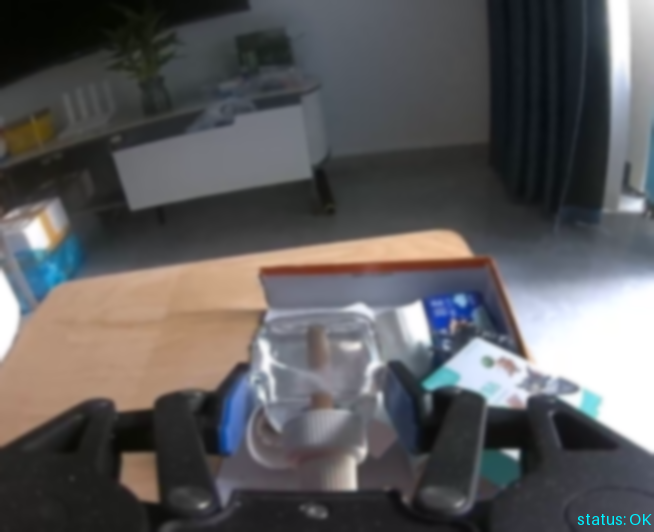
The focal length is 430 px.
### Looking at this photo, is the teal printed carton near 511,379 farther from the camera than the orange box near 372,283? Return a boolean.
False

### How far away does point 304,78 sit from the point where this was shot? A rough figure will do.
131 cm

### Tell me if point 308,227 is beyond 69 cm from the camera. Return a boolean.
True

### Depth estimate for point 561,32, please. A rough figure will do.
90 cm

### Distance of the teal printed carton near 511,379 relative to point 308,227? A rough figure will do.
113 cm

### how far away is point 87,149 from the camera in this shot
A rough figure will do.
139 cm

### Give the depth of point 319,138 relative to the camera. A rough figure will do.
128 cm

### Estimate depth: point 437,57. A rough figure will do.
138 cm

